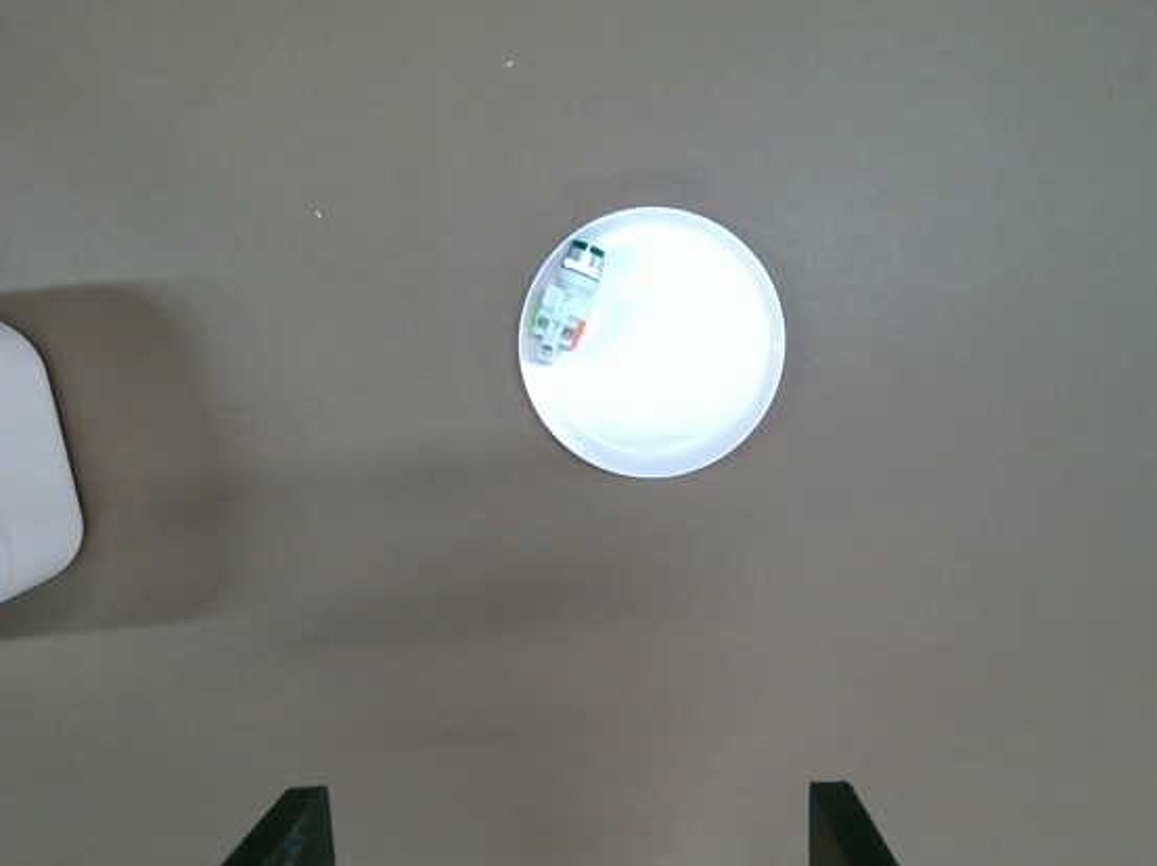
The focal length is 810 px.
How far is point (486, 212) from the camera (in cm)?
56.7
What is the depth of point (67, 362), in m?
0.594
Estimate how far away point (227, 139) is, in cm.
56.2
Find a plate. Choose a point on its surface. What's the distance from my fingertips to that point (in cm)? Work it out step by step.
Where the fingertips would meet: pixel (570, 800), depth: about 16.4 cm
Plate: pixel (672, 371), depth: about 58.1 cm
Forward = object depth - fingertip depth = 58.1 - 16.4 = 41.7 cm
Right of the fingertips: about 4.6 cm
Down from the fingertips: about -15.6 cm
Straight-line distance = sqrt(forward^2 + right^2 + down^2) = sqrt(41.7^2 + 4.6^2 + (-15.6)^2) = 44.8 cm
